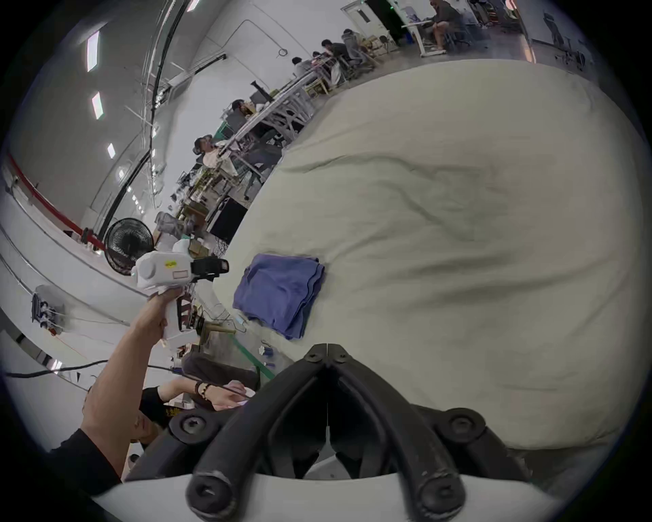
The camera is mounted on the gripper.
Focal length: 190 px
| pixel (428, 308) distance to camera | 244 millimetres |
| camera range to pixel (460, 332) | 204 millimetres |
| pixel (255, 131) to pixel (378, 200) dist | 2402 millimetres |
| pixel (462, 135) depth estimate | 312 millimetres |
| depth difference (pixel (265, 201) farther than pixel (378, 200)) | 363 millimetres |
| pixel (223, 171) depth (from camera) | 2074 millimetres |
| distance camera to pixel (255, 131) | 1971 millimetres |
